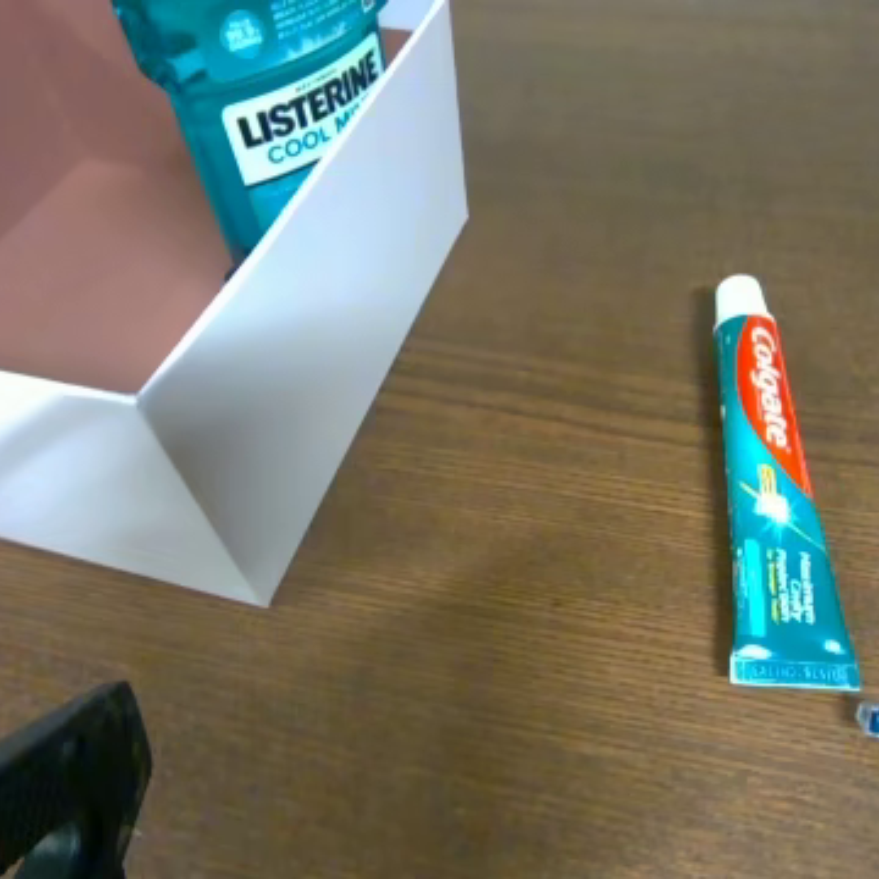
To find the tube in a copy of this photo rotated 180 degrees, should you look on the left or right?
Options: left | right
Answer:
left
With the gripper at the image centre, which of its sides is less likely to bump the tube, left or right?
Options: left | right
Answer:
left
